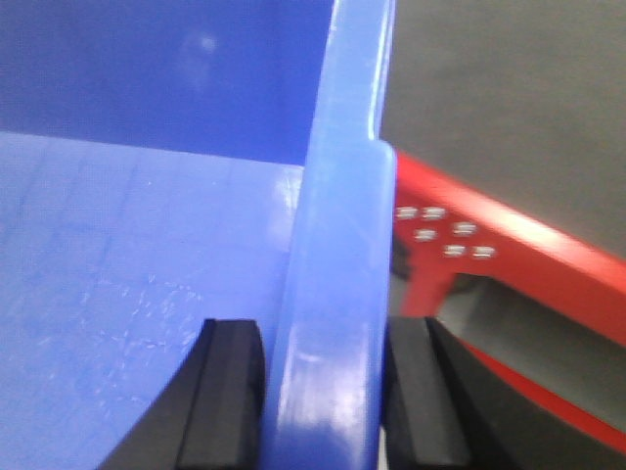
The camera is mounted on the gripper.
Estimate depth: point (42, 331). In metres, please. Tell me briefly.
The distance from the camera to point (42, 331) is 0.267 metres.
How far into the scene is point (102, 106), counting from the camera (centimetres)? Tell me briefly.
The z-distance from the camera to point (102, 106) is 28.1 centimetres.
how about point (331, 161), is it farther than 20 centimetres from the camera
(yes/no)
No
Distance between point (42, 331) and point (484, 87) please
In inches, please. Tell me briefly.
Going straight from point (42, 331) to point (484, 87) covers 22.9 inches.
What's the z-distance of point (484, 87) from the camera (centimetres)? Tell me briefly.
The camera is separated from point (484, 87) by 64.4 centimetres.
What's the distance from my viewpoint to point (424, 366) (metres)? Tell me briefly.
The camera sees point (424, 366) at a depth of 0.091 metres.
